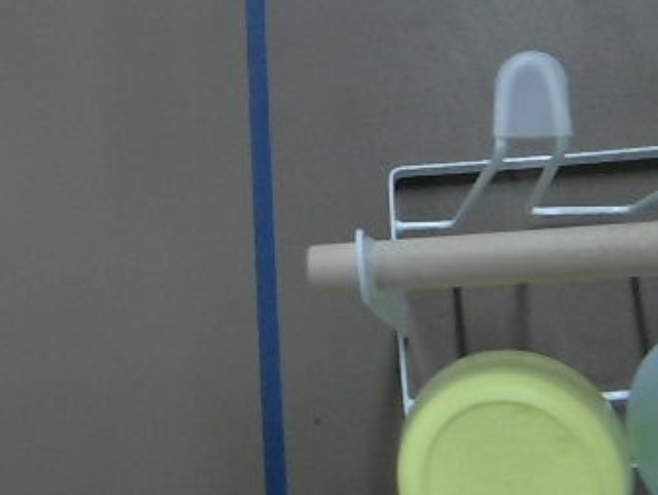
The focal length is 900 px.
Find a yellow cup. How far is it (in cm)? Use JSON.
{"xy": [514, 451], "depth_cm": 23.0}
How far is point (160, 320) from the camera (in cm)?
43.3
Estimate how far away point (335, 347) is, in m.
0.408
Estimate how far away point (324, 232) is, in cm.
42.1
